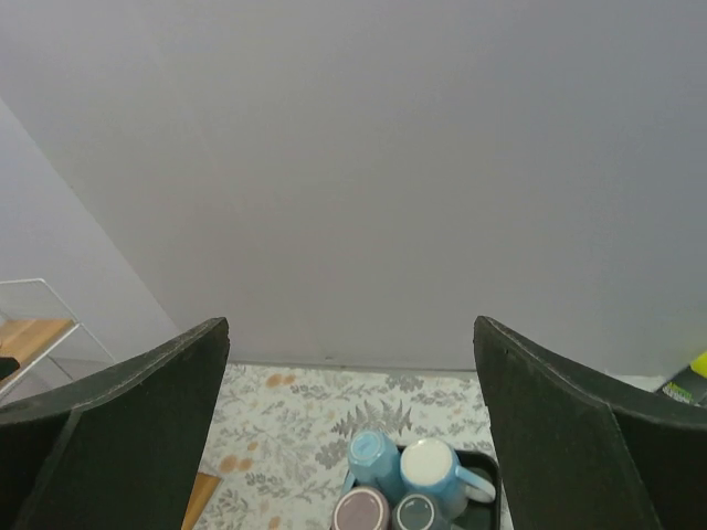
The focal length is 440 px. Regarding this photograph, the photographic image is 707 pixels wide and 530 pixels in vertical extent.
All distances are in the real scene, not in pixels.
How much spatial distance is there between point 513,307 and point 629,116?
0.329m

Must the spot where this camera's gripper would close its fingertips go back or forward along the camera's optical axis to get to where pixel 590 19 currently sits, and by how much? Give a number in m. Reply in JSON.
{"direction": "forward", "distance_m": 0.296}

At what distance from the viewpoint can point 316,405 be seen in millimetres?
877

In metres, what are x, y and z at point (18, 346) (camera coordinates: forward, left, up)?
(0.582, 0.456, -0.104)

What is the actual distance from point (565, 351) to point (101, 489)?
0.773m

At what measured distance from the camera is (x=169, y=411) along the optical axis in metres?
0.102

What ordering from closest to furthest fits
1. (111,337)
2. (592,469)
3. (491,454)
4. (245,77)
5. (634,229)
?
1. (592,469)
2. (634,229)
3. (245,77)
4. (491,454)
5. (111,337)

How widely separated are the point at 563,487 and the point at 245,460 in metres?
0.844

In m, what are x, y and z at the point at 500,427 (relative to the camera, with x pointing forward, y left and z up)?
(0.121, -0.041, -0.044)

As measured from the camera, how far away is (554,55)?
476 mm

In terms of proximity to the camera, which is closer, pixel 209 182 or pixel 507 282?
pixel 507 282

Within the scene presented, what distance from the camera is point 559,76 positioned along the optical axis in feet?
1.599

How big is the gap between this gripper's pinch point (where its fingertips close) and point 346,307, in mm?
699

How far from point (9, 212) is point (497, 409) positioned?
0.972 meters

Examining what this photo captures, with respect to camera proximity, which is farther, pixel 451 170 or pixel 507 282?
pixel 507 282

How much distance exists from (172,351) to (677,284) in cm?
68.8

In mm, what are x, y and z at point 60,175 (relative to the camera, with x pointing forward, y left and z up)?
(885, 606, 196)

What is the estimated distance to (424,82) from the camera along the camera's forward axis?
0.541 metres

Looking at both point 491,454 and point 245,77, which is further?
point 491,454

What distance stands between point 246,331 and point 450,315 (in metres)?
0.490

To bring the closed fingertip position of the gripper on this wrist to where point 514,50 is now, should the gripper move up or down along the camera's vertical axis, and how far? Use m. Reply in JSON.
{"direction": "up", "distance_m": 0.267}

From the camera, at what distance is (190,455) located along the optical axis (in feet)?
0.379

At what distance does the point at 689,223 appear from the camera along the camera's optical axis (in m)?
0.536

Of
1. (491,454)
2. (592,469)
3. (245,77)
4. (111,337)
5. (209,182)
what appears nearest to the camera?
(592,469)

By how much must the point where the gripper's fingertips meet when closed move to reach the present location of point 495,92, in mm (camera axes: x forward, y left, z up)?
(371, -172, 233)

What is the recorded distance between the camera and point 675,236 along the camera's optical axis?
0.552 m

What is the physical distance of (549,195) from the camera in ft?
1.893
